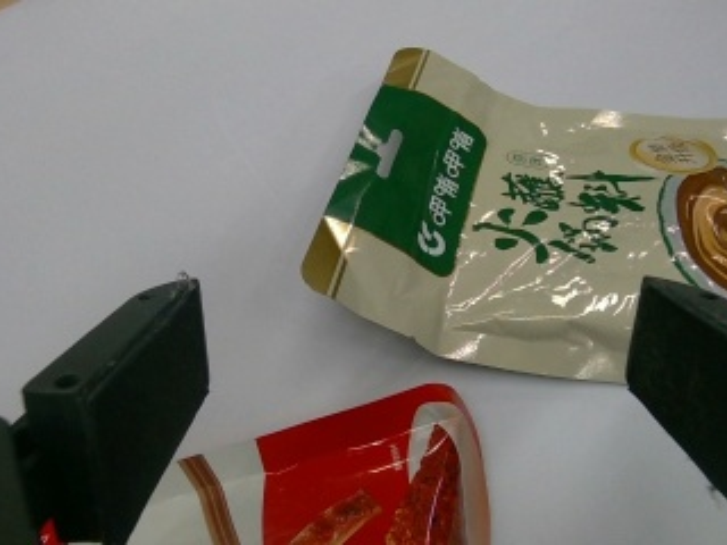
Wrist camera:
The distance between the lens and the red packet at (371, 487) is 12.4 cm.
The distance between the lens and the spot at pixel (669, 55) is 22.8 cm.
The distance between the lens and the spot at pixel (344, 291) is 14.8 cm.
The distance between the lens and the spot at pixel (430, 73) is 20.4 cm.
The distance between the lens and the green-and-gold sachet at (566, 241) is 17.0 cm.
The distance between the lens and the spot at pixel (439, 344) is 15.6 cm.
